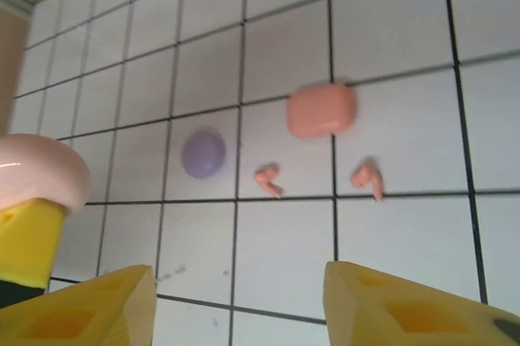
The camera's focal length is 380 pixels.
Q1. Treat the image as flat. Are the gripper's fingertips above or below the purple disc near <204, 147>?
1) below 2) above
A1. 1) below

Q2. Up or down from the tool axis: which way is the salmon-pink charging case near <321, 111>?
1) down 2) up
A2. 1) down

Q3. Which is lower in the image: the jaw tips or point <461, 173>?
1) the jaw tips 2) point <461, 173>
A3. 1) the jaw tips

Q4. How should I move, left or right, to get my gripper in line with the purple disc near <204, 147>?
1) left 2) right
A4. 1) left

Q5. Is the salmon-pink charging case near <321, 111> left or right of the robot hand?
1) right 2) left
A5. 1) right

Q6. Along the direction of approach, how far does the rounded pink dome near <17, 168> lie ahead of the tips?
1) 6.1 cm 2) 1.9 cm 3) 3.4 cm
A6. 1) 6.1 cm

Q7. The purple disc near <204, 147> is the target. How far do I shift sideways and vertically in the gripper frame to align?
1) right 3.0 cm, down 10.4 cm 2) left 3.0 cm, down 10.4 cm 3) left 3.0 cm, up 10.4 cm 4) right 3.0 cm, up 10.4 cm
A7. 2) left 3.0 cm, down 10.4 cm

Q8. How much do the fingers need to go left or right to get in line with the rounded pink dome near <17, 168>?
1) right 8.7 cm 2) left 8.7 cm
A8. 2) left 8.7 cm

